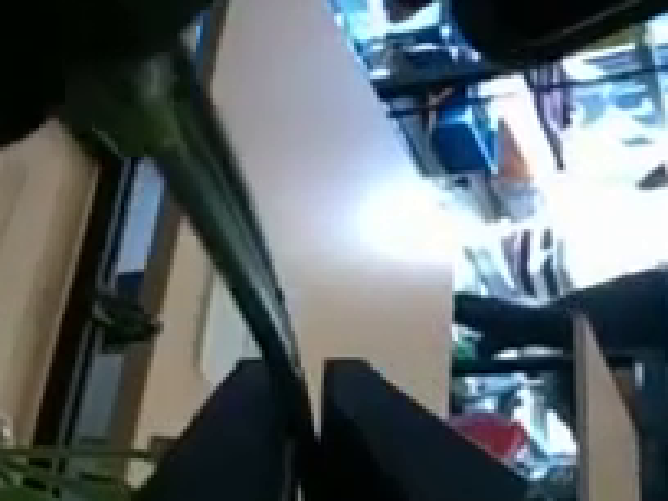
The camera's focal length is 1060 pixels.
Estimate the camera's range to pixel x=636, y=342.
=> 3.621 m.
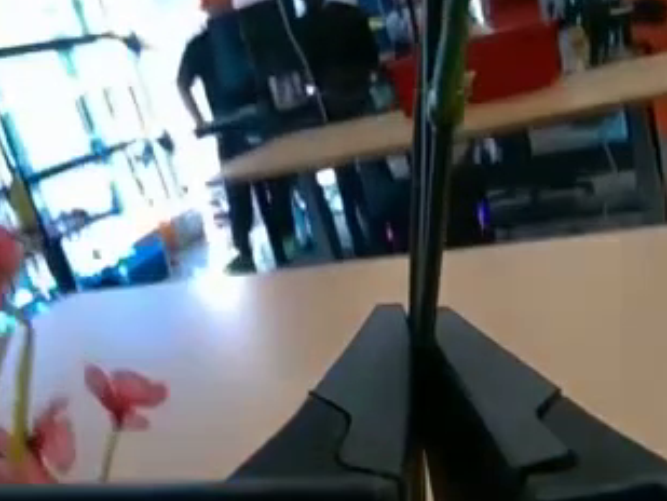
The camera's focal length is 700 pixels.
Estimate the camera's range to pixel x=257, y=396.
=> 0.851 m.
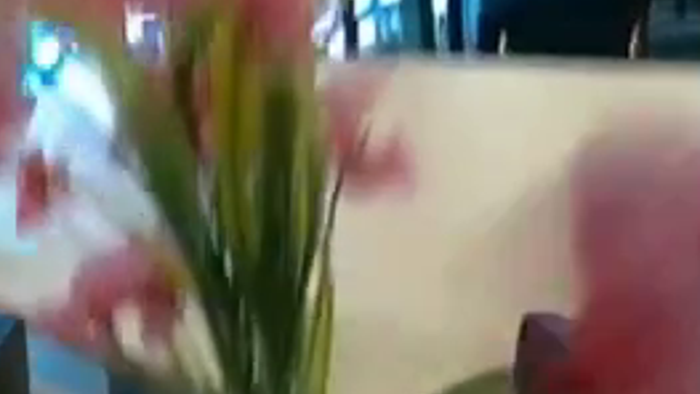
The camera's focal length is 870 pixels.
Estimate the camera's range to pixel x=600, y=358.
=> 0.097 m.
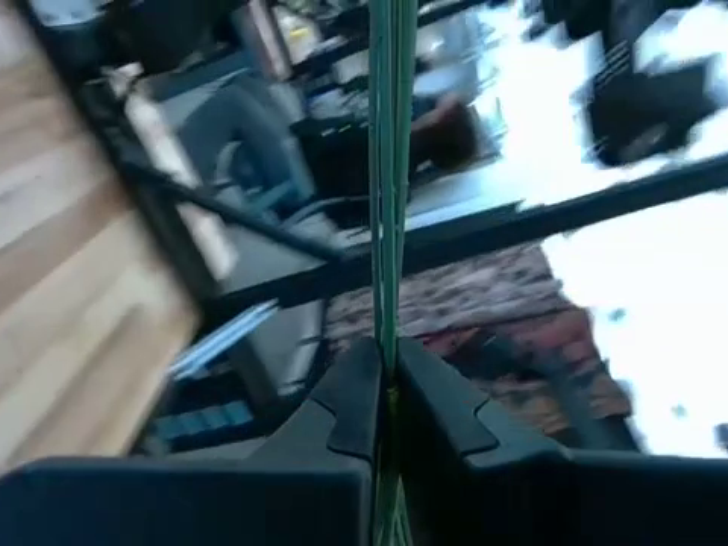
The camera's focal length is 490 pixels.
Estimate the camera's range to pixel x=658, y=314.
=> 3.260 m.
